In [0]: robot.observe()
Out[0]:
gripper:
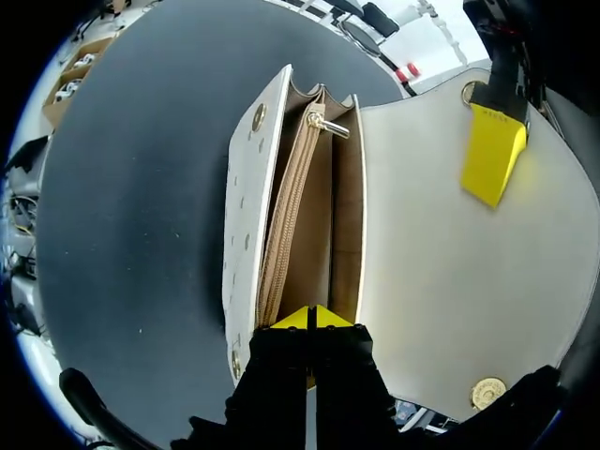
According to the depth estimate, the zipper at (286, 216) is 9 cm from the camera.
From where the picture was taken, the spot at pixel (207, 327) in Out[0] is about 16 cm away.
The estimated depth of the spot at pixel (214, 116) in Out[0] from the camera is 17 cm.
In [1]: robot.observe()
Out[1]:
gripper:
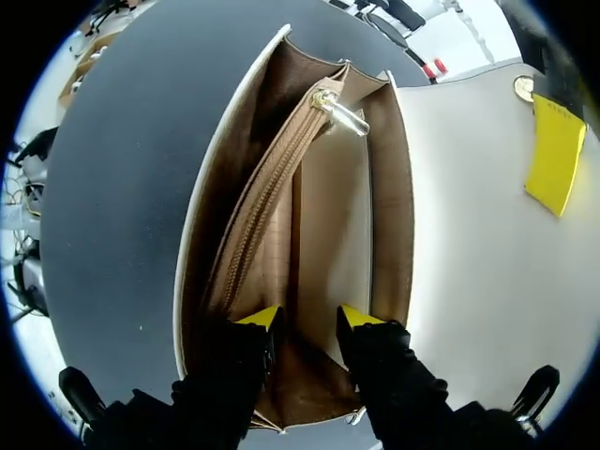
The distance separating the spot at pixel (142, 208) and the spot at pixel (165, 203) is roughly 2 cm.
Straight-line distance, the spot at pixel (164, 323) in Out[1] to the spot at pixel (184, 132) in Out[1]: 17 cm.
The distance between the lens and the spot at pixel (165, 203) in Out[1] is 13 cm.
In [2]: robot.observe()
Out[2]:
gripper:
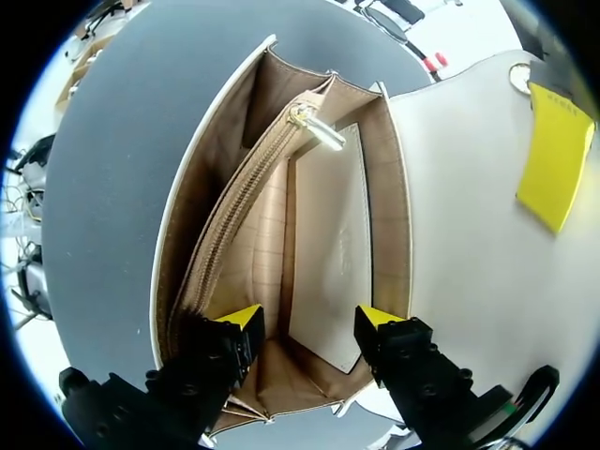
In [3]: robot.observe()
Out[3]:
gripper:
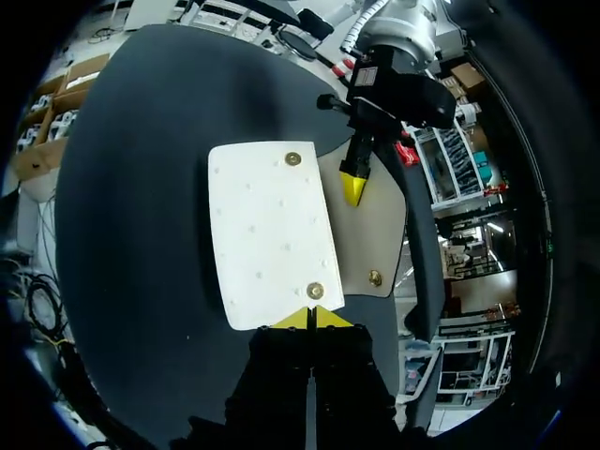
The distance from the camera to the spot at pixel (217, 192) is 19 cm.
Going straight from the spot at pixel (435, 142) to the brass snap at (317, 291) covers 343 cm.
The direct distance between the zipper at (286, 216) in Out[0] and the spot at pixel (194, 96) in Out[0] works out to 20 cm.
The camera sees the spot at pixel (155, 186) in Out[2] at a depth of 13 cm.
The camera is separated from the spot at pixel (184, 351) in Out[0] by 14 cm.
